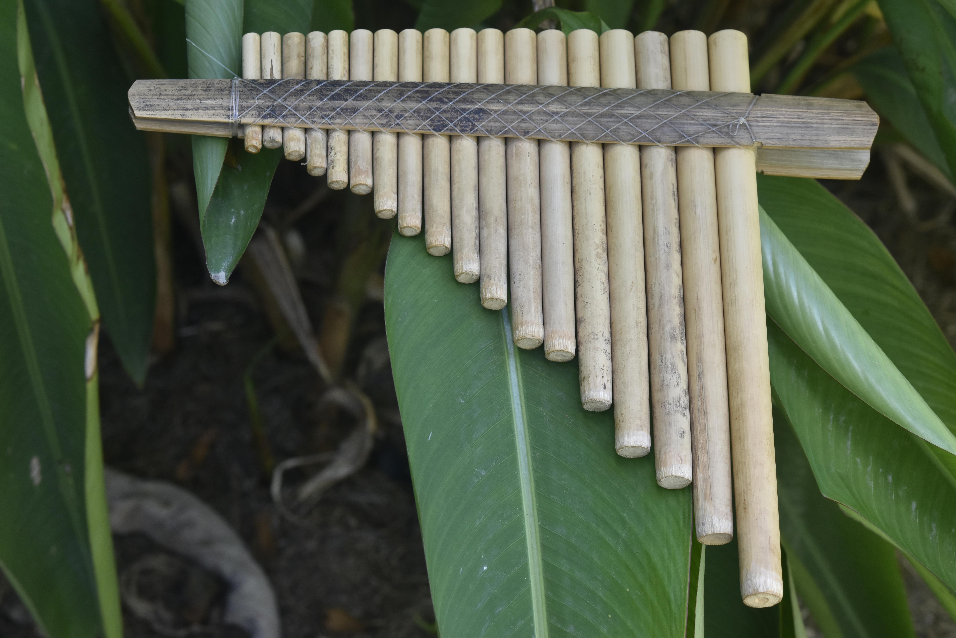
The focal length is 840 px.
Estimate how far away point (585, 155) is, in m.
0.438
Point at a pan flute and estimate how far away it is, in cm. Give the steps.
Location: (571, 212)
Opposite edges: (249, 34), (766, 339)
Size in pixels = √((766 - 249)² + (339 - 34)²) = 600 px
True size ≈ 31.1 cm
Distance from the camera = focal length × true size / size in pixels = 840 × 31.1 / 600 = 43.5 cm
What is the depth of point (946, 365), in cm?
45.4
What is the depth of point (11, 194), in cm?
45.3
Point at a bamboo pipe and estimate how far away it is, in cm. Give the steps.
Location: (746, 345)
Opposite edges: (726, 34), (765, 604)
Size in pixels = √((765 - 726)² + (604 - 34)²) = 571 px
True size ≈ 28.4 cm
Distance from the camera = focal length × true size / size in pixels = 840 × 28.4 / 571 = 41.8 cm
